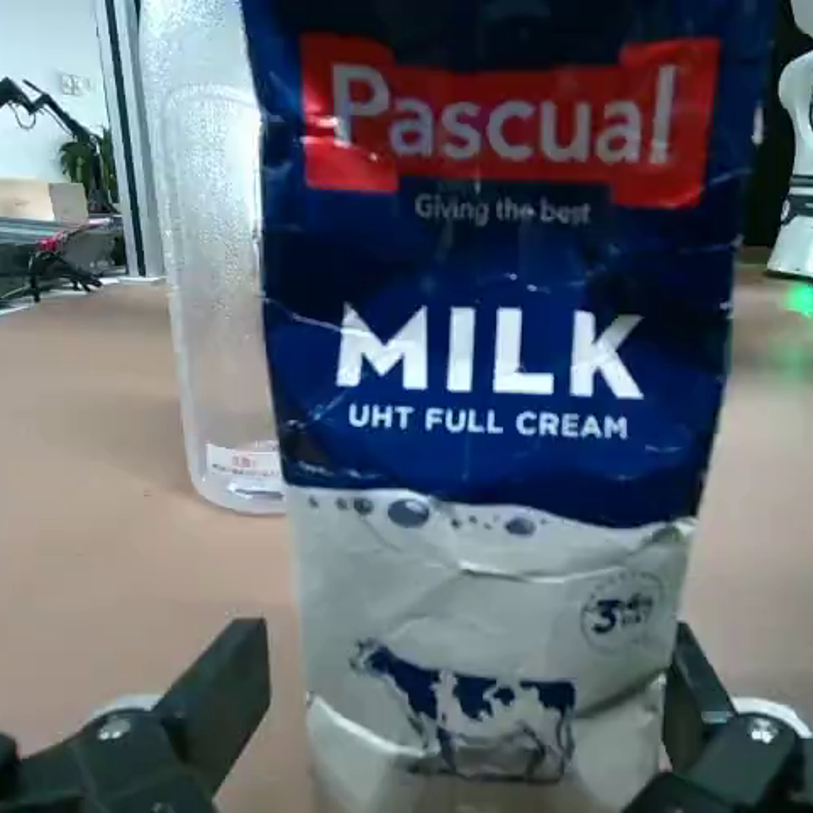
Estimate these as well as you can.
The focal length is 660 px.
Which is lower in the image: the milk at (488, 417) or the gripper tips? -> The gripper tips.
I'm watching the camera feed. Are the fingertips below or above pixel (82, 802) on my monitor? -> Above.
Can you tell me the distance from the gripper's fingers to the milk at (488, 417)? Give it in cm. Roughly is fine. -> 8 cm.
